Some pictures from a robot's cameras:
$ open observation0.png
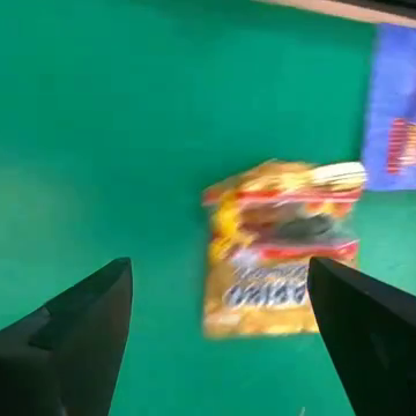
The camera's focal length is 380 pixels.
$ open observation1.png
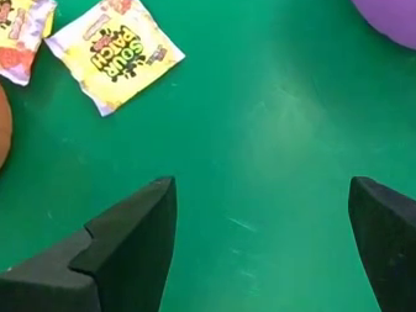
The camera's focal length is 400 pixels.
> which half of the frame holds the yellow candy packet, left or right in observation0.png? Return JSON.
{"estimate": "right"}
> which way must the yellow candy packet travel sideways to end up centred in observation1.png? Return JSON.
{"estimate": "right"}
